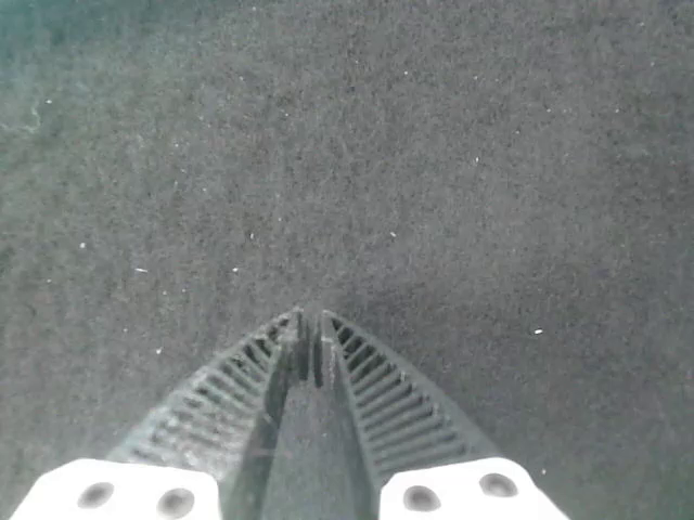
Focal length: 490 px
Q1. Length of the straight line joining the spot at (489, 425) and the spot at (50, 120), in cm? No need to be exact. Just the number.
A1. 16

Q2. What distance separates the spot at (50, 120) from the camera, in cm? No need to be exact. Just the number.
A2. 15

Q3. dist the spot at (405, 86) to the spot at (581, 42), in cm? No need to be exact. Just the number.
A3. 5

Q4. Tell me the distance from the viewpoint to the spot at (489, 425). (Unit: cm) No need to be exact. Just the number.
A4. 13

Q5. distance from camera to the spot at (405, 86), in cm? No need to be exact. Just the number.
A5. 14

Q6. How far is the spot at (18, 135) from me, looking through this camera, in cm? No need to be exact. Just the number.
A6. 15

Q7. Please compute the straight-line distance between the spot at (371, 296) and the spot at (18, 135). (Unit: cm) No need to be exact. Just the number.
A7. 12

